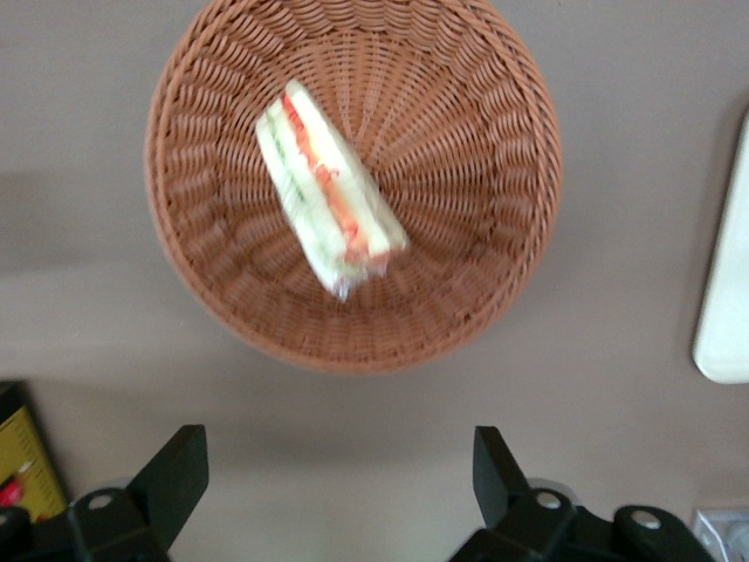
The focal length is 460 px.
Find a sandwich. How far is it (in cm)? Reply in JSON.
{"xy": [328, 206], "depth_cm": 27.9}
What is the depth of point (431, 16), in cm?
29.5
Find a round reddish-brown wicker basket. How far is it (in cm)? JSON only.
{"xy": [493, 141], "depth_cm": 34.4}
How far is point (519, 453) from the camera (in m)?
0.47
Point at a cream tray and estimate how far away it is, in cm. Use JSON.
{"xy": [727, 306], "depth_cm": 41.0}
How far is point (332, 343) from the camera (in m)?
0.38
